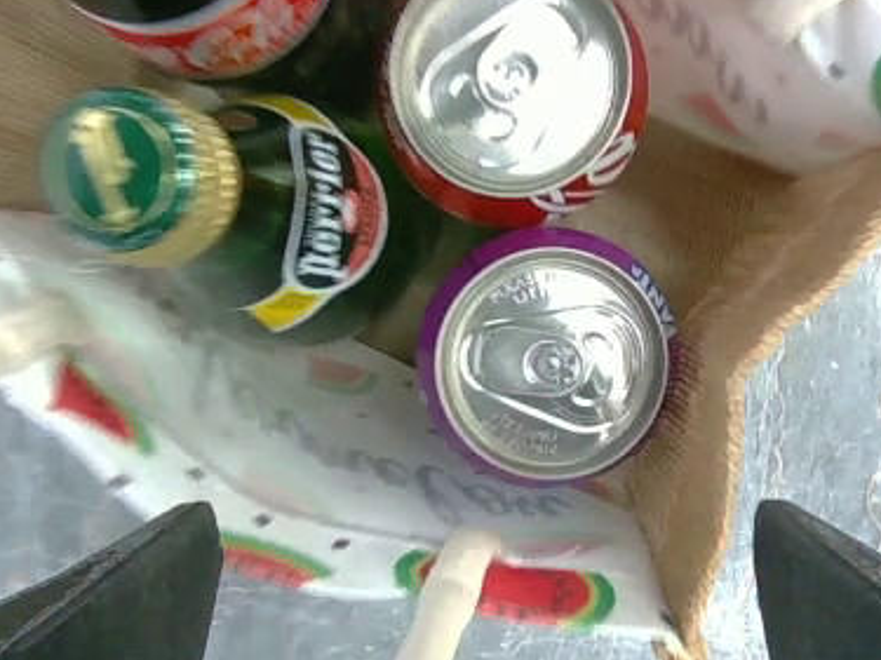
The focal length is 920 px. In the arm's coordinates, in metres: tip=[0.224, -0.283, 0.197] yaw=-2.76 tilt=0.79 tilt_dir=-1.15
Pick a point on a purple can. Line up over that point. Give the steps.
Purple can: pixel (550, 360)
Going straight down, the gripper lands at: (497, 452)
Error right in the image ≈ 0.013 m
Error up in the image ≈ 0.022 m
Image right, in the arm's axes = (cos(yaw), sin(yaw)) = (cos(-2.76), sin(-2.76)) = (-0.928, -0.372)
Image up, in the arm's axes = (-sin(yaw), cos(yaw)) = (0.372, -0.928)
Move = error right · image right + error up · image up = 0.013 · (-0.928, -0.372) + 0.022 · (0.372, -0.928) = (-0.004, -0.025) m
Goal = tip + move = (0.224, -0.283) + (-0.004, -0.025) = (0.220, -0.308) m
Distance to move = √((-0.004)² + (-0.025)²) = 0.025 m
Already lined up (within 0.02 m)? 0.025 ≥ 0.02, so no
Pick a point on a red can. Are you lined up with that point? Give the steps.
Red can: pixel (513, 78)
Going straight down, the gripper lands at: (497, 452)
Error right in the image ≈ 0.005 m
Error up in the image ≈ 0.084 m
Image right, in the arm's axes = (cos(yaw), sin(yaw)) = (cos(-2.76), sin(-2.76)) = (-0.928, -0.372)
Image up, in the arm's axes = (-sin(yaw), cos(yaw)) = (0.372, -0.928)
Move = error right · image right + error up · image up = 0.005 · (-0.928, -0.372) + 0.084 · (0.372, -0.928) = (0.027, -0.080) m
Goal = tip + move = (0.224, -0.283) + (0.027, -0.080) = (0.251, -0.363) m
Distance to move = √(0.027² + (-0.080)²) = 0.084 m
Lined up (within 0.02 m)? 0.084 ≥ 0.02, so no
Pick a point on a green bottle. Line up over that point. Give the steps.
Green bottle: pixel (144, 170)
Going straight down, the gripper lands at: (497, 452)
Error right in the image ≈ -0.049 m
Error up in the image ≈ 0.054 m
Image right, in the arm's axes = (cos(yaw), sin(yaw)) = (cos(-2.76), sin(-2.76)) = (-0.928, -0.372)
Image up, in the arm's axes = (-sin(yaw), cos(yaw)) = (0.372, -0.928)
Move = error right · image right + error up · image up = -0.049 · (-0.928, -0.372) + 0.054 · (0.372, -0.928) = (0.066, -0.032) m
Goal = tip + move = (0.224, -0.283) + (0.066, -0.032) = (0.290, -0.315) m
Distance to move = √(0.066² + (-0.032)²) = 0.073 m
Already lined up (within 0.02 m)? 0.073 ≥ 0.02, so no
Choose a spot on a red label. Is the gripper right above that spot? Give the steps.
Red label: pixel (250, 24)
Going straight down, the gripper lands at: (497, 452)
Error right in the image ≈ -0.048 m
Error up in the image ≈ 0.092 m
Image right, in the arm's axes = (cos(yaw), sin(yaw)) = (cos(-2.76), sin(-2.76)) = (-0.928, -0.372)
Image up, in the arm's axes = (-sin(yaw), cos(yaw)) = (0.372, -0.928)
Move = error right · image right + error up · image up = -0.048 · (-0.928, -0.372) + 0.092 · (0.372, -0.928) = (0.079, -0.068) m
Goal = tip + move = (0.224, -0.283) + (0.079, -0.068) = (0.303, -0.351) m
Distance to move = √(0.079² + (-0.068)²) = 0.104 m
Lined up (within 0.02 m)? 0.104 ≥ 0.02, so no
